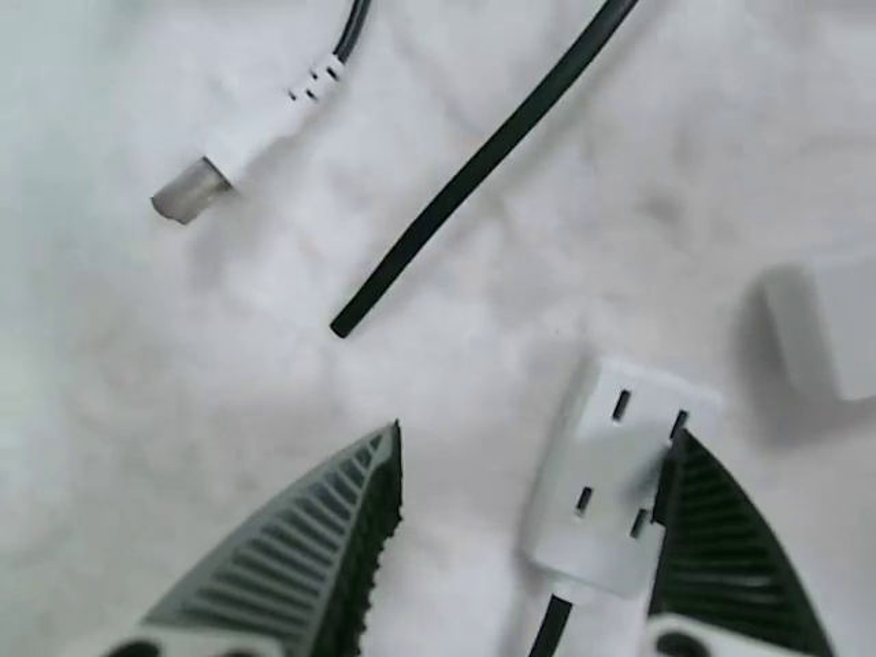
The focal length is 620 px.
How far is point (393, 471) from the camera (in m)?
0.12
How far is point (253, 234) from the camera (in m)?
0.14
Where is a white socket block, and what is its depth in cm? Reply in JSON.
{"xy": [819, 294], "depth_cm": 11.0}
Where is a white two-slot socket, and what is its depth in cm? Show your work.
Location: (591, 534)
Opposite edges: (572, 585), (657, 371)
Size in the image = sqrt((657 - 572)^2 + (585 - 371)^2) = 230 px
True size ≈ 5.1 cm
Depth = focal length * true size / size in the image = 620 * 5.1 / 230 = 13.7 cm
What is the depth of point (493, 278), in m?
0.14
